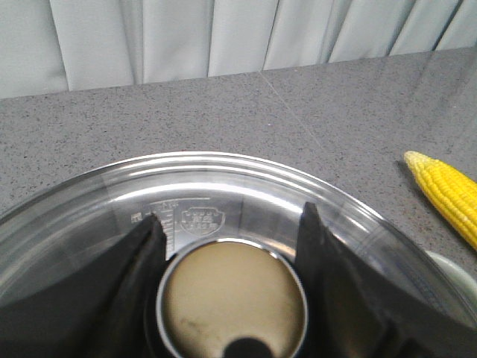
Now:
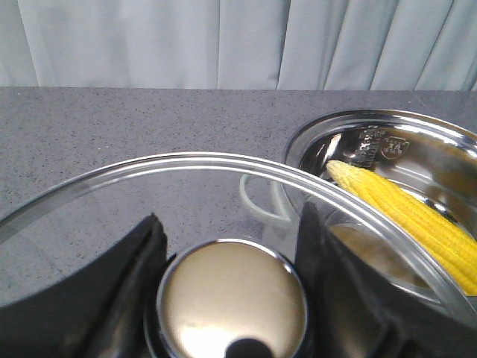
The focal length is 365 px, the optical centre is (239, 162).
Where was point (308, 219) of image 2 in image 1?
on the gripper
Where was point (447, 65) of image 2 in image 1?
[297, 36]
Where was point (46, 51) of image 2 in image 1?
out of view
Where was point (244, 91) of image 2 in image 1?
[12, 99]
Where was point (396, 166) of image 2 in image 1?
hidden
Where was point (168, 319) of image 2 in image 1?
moved
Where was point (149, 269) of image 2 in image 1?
on the gripper
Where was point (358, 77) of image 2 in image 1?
[188, 62]
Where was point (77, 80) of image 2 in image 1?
out of view
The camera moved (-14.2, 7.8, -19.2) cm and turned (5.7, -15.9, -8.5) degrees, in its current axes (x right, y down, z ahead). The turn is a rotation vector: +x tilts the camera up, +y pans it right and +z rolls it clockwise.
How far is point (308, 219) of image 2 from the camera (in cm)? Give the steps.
Match in image 1: it moves with the camera, so can't triangulate
Depth by eye ≈ 11.9 cm
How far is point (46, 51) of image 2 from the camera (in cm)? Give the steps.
Match in image 1: out of view, so can't triangulate
Depth by eye ≈ 62.3 cm
